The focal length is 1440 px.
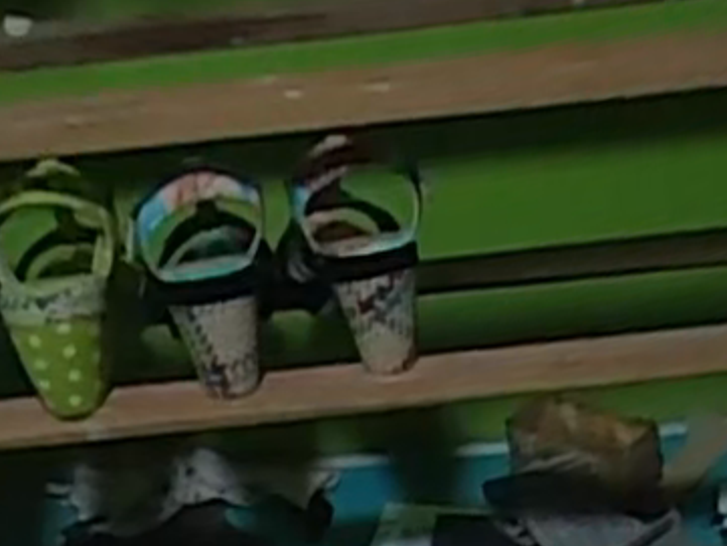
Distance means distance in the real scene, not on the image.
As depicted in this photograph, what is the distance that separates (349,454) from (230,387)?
16.07 inches

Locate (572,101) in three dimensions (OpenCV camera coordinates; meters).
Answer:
(0.125, -0.102, 0.864)

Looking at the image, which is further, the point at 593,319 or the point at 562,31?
the point at 593,319

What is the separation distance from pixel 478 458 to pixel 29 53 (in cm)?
54.0

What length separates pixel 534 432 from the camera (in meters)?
1.235

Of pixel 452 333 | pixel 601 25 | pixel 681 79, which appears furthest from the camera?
pixel 452 333

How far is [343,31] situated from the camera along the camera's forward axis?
0.995 meters

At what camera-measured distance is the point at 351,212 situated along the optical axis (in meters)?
1.054

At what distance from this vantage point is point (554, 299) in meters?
1.104

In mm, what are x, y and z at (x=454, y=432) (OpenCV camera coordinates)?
(82, 144, 1300)

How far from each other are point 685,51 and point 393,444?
56.2 centimetres

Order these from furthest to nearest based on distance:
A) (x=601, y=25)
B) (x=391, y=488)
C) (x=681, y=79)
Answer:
(x=391, y=488) > (x=601, y=25) > (x=681, y=79)

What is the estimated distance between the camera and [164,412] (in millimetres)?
932

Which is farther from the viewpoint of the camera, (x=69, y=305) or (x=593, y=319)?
(x=593, y=319)

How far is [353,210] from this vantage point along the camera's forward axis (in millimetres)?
1054

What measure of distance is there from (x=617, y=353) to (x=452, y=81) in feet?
0.709

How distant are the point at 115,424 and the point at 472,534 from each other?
37.8 cm

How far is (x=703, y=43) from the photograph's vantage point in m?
0.862

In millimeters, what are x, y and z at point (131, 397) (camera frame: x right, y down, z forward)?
(-147, 80, 925)

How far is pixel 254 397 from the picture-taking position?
0.929 m

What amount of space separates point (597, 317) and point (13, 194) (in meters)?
0.461

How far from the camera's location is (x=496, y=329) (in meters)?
1.119

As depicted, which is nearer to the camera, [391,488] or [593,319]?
[593,319]
